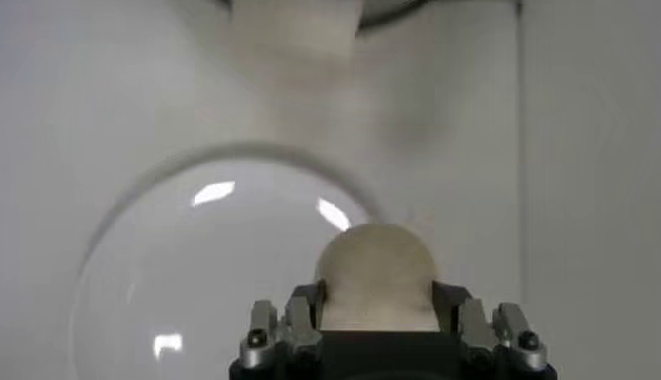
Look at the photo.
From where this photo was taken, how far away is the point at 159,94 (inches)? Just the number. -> 17.3
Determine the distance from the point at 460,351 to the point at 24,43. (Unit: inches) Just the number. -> 19.1
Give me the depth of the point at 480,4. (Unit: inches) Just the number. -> 20.4
